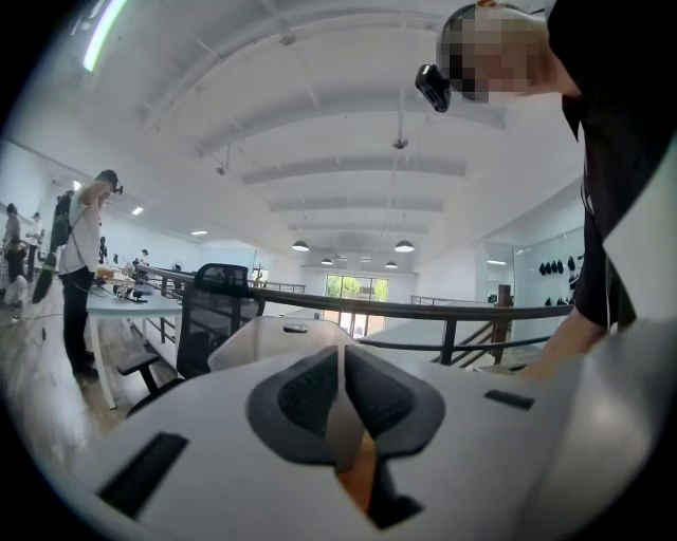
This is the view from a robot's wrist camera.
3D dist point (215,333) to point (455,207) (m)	4.80
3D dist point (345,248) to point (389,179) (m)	3.60
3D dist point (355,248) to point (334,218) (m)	1.89
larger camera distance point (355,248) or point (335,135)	point (355,248)
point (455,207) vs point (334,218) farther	point (334,218)
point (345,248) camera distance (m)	6.59
